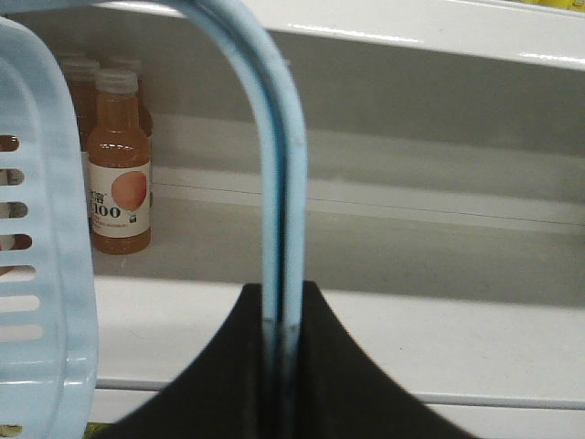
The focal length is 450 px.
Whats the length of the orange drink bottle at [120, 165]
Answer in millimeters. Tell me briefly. I'd put the orange drink bottle at [120, 165] at 191 mm.
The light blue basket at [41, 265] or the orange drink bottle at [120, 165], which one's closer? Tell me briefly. The light blue basket is nearer.
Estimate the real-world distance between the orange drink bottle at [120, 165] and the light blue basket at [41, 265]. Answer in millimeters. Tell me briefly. That's roughly 241 mm.
